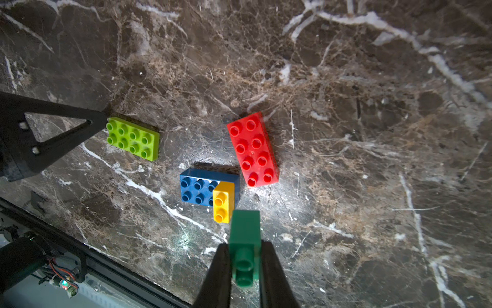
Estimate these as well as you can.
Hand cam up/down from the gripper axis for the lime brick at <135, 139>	up
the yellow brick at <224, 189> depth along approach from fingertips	7.0 cm
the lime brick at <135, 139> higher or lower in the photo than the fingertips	higher
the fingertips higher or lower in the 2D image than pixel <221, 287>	higher
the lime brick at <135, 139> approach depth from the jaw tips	12.0 cm
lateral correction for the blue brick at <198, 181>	5.1 cm left
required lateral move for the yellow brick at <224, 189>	left
